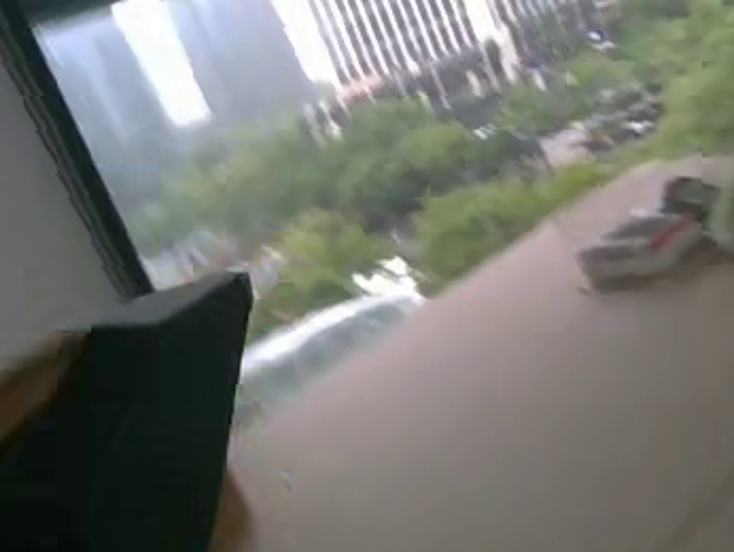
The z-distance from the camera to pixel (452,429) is 19.9 inches.
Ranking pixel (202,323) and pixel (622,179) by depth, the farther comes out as pixel (622,179).
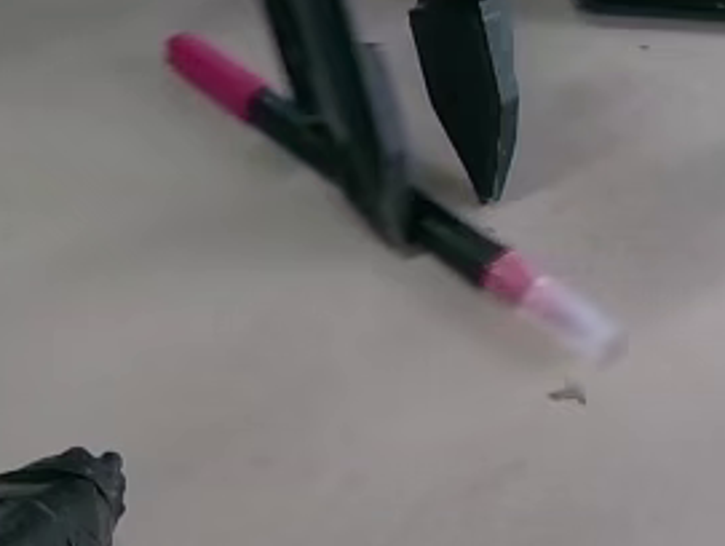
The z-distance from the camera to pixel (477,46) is 10.2 inches.
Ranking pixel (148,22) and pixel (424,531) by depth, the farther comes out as pixel (148,22).
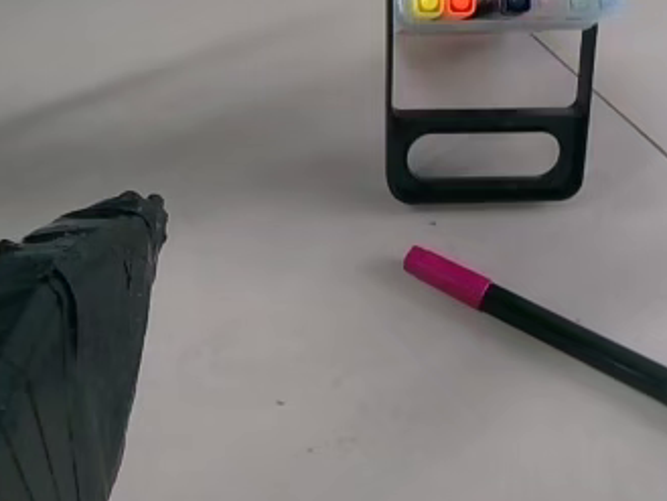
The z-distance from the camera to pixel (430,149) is 13.1 inches.
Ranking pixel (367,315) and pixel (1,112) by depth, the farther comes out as pixel (1,112).
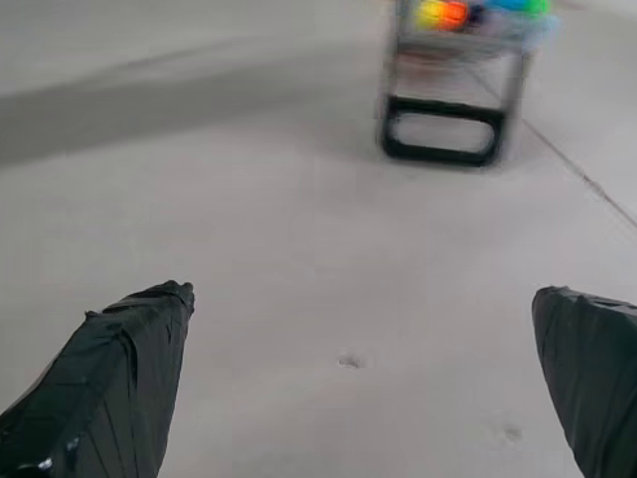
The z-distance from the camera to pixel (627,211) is 12.4 inches.
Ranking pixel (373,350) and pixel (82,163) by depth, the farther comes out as pixel (82,163).
